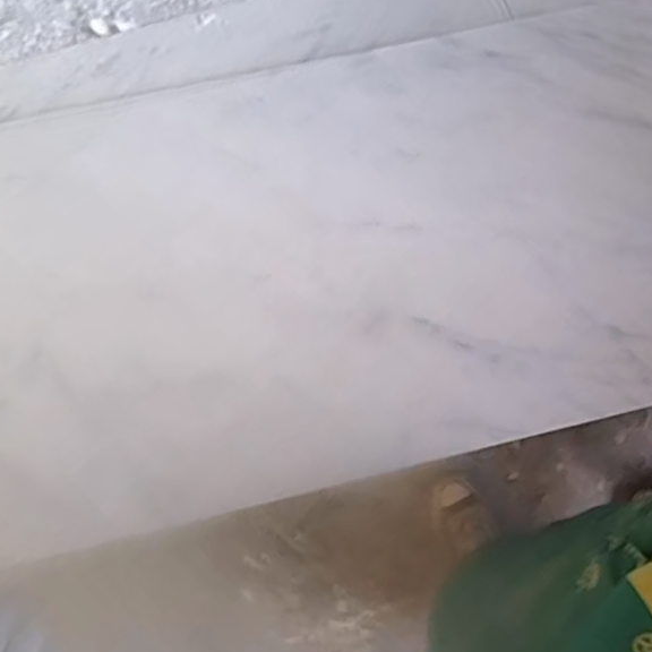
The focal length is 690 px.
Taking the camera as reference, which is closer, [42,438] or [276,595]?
[42,438]

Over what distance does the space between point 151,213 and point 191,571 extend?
0.863 metres

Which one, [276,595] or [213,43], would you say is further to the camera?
[276,595]

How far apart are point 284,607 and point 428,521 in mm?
278

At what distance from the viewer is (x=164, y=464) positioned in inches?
18.57

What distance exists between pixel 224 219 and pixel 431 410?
196 mm

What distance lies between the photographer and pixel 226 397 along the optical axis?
47.2cm

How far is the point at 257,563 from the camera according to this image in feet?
3.943

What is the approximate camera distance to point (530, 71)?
49.2 centimetres

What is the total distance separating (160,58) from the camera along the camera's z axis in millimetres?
542

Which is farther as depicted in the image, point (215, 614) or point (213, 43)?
point (215, 614)

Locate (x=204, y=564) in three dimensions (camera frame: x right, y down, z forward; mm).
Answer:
(-192, 394, 1217)

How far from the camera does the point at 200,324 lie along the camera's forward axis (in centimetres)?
48.7

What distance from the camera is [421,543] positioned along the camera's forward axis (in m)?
1.156

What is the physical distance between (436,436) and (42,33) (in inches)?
17.26

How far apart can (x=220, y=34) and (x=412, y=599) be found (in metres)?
0.948

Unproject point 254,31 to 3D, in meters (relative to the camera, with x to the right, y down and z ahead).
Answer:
(-0.053, -0.228, 0.541)

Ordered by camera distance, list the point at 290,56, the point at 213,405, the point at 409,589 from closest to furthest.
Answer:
1. the point at 213,405
2. the point at 290,56
3. the point at 409,589

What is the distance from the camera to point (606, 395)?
16.97 inches

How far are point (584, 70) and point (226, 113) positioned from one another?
266 millimetres

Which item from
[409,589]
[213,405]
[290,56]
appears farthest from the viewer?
[409,589]

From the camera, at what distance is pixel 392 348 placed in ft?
1.523

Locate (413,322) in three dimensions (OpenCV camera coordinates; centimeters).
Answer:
(6.1, -0.3, 46.9)
